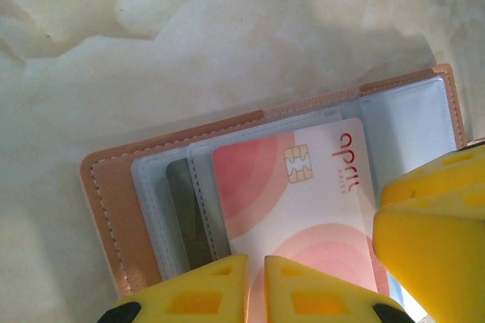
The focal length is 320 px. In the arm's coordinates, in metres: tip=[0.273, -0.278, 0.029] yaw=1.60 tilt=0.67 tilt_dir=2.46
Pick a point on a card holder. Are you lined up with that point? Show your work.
Card holder: pixel (105, 201)
Going straight down, the gripper lands at: (252, 268)
Gap right in the picture: about -0.040 m
Gap up in the picture: about 0.021 m
Picture right, in the arm's axes = (cos(yaw), sin(yaw)) = (cos(1.60), sin(1.60)) = (-0.029, 1.000)
Picture up, in the arm's axes = (-sin(yaw), cos(yaw)) = (-1.000, -0.029)
Move = gap right * picture right + gap up * picture up = -0.040 * (-0.029, 1.000) + 0.021 * (-1.000, -0.029) = (-0.020, -0.041) m
Goal = tip + move = (0.273, -0.278) + (-0.020, -0.041) = (0.253, -0.319) m
Length of the move = sqrt((-0.020)^2 + (-0.041)^2) = 0.046 m
Lined up (within 0.02 m)? 0.046 >= 0.02, so no
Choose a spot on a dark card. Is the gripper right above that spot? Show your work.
Dark card: pixel (185, 209)
Going straight down, the gripper lands at: (252, 268)
Gap right in the picture: about -0.020 m
Gap up in the picture: about 0.020 m
Picture right, in the arm's axes = (cos(yaw), sin(yaw)) = (cos(1.60), sin(1.60)) = (-0.029, 1.000)
Picture up, in the arm's axes = (-sin(yaw), cos(yaw)) = (-1.000, -0.029)
Move = gap right * picture right + gap up * picture up = -0.020 * (-0.029, 1.000) + 0.020 * (-1.000, -0.029) = (-0.019, -0.021) m
Goal = tip + move = (0.273, -0.278) + (-0.019, -0.021) = (0.254, -0.299) m
Length of the move = sqrt((-0.019)^2 + (-0.021)^2) = 0.028 m
Lined up (within 0.02 m)? 0.028 >= 0.02, so no
